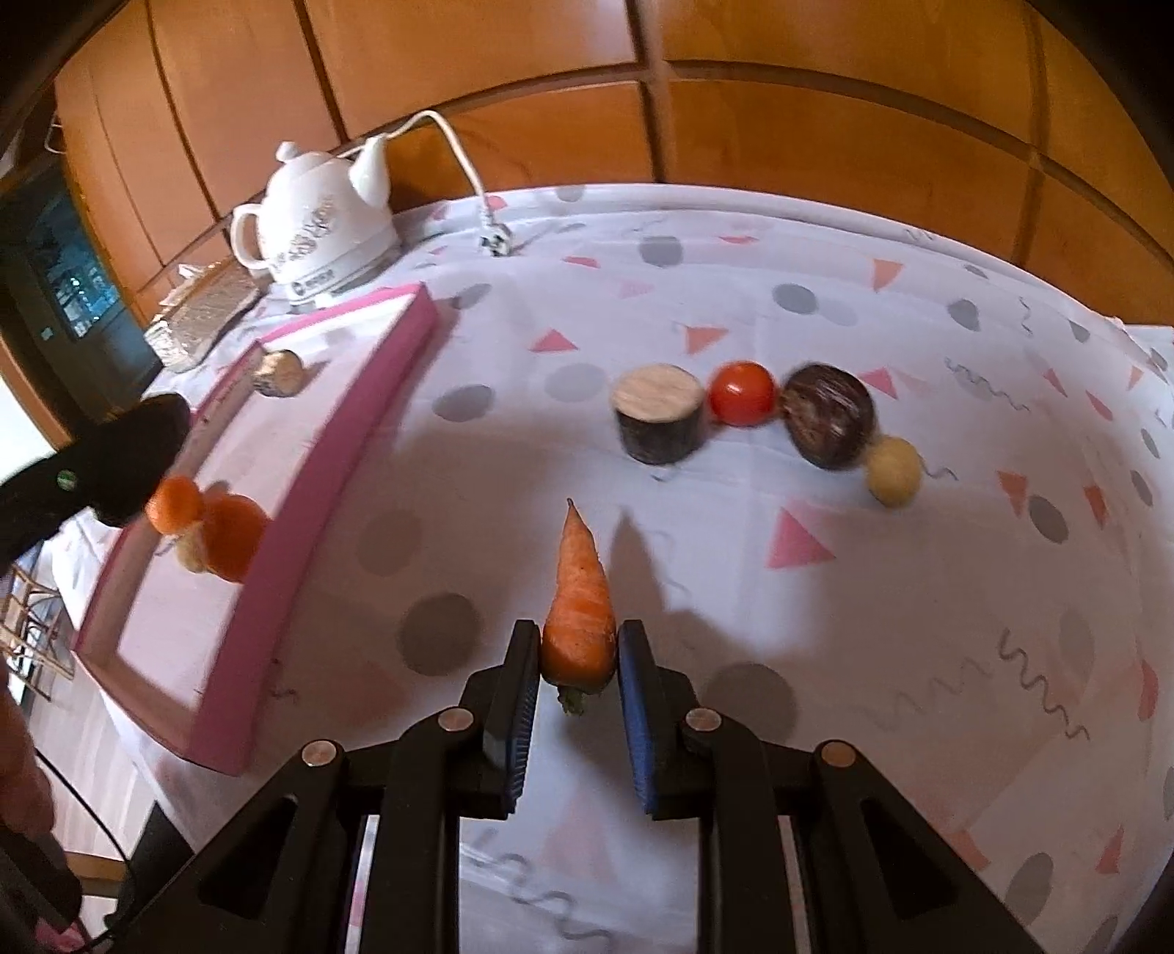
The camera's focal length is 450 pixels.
In normalised coordinates running from -1 at the right edge to +1 at the left edge, is the small yellow fruit located at (894, 470)'s horizontal coordinate positive or negative?
Negative
Viewed from the camera, which direction does the carrot move if it trades places with the small yellow fruit located at (894, 470): left or right?
Right
Cutting a taut straight cable from the camera to each object, which object, the carrot or the tomato located at (743, 393), gets the shorter cable?
The carrot
After a left-right flip of the picture, where would the carrot sit relative to the dark round fruit located at (828, 426): right or left?
Right
